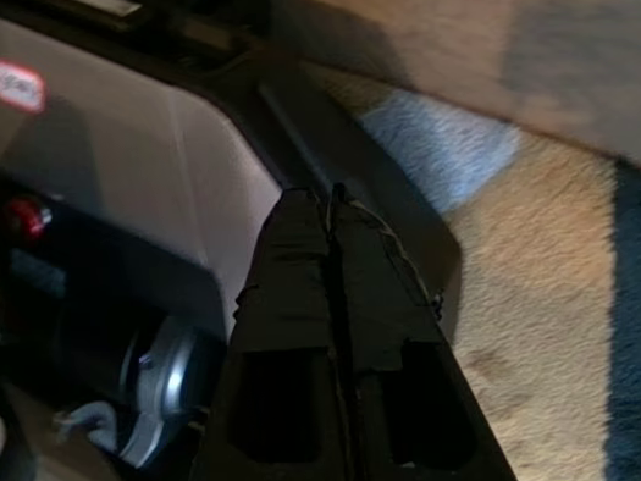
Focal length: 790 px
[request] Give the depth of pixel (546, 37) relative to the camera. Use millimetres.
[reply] I'd say 534 mm.
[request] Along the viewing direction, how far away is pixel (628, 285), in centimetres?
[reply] Pixel (628, 285) sits about 59.2 cm away.
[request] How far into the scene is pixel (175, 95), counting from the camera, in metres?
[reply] It's about 0.362 m away.
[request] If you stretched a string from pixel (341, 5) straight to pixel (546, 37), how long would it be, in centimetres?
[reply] I'd say 14.4 cm.
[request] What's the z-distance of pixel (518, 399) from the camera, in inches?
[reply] That's 26.8 in.
